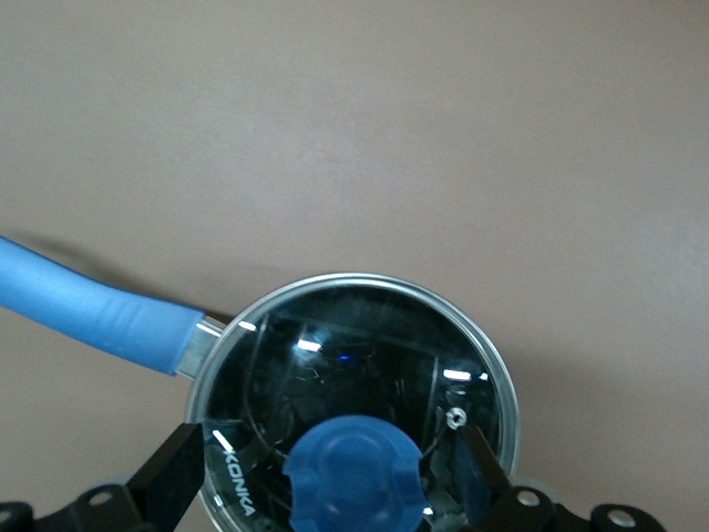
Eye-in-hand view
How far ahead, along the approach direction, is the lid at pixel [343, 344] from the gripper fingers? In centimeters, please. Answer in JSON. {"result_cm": 5}
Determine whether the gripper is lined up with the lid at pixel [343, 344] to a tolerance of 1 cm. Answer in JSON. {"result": false}
